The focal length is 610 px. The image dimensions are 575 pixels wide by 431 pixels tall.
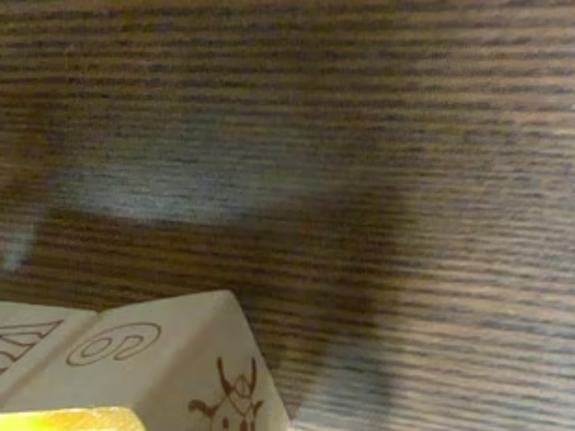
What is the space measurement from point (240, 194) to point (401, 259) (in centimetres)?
2.6

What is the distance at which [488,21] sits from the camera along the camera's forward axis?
72mm

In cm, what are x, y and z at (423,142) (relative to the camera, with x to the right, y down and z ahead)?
(1.8, -1.0, 8.0)

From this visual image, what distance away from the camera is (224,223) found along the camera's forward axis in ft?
0.317

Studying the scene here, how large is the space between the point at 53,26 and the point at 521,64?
67 millimetres

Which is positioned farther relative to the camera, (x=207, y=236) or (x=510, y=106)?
(x=207, y=236)

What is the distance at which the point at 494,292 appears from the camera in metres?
0.085

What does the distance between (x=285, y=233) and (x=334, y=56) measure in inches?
1.09

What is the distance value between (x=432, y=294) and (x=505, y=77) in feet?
0.106

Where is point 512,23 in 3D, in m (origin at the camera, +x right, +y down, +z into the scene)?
(0.026, -0.022, 0.071)

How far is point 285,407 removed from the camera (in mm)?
108

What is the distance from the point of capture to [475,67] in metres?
0.074

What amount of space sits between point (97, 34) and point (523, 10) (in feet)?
0.193

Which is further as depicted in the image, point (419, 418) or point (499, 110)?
point (419, 418)

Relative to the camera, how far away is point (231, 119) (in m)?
0.089

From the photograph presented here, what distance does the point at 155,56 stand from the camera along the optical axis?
89 mm

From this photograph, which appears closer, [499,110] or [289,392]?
[499,110]

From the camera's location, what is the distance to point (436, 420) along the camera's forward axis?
98 millimetres

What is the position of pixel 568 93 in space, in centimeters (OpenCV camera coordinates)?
(3.3, -1.4, 7.2)

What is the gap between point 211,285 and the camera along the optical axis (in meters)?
0.103

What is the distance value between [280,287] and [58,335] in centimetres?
4.3
